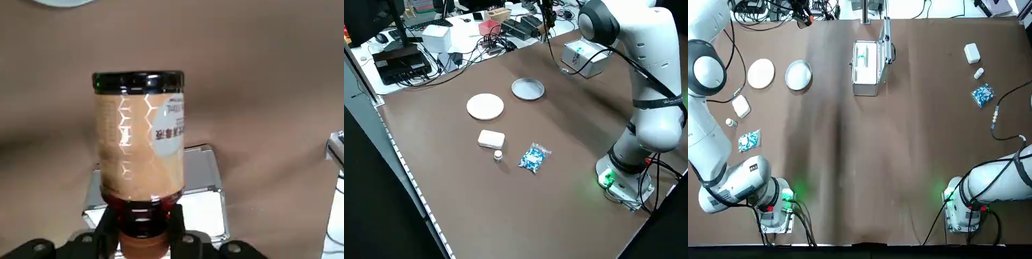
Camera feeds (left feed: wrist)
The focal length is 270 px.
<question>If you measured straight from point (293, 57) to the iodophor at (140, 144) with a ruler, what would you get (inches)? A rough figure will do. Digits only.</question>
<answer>16</answer>
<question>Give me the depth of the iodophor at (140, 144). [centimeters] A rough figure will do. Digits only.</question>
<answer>12</answer>
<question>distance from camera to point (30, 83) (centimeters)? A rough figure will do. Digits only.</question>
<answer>43</answer>
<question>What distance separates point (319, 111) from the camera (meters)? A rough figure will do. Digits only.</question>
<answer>0.50</answer>
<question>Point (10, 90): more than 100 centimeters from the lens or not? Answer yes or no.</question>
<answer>No.</answer>
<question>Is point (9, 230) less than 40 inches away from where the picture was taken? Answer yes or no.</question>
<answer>Yes.</answer>
